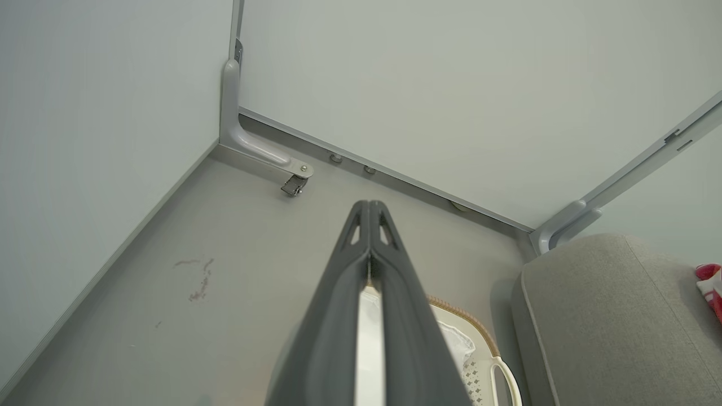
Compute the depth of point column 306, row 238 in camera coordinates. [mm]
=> Roughly 604 mm from the viewpoint.
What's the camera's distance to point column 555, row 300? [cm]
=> 52 cm from the camera.
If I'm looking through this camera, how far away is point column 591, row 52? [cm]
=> That's 51 cm.
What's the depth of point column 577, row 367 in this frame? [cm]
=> Roughly 44 cm from the viewpoint.
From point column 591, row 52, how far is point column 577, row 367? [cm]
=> Roughly 58 cm.
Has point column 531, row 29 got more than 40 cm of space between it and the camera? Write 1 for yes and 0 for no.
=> 1
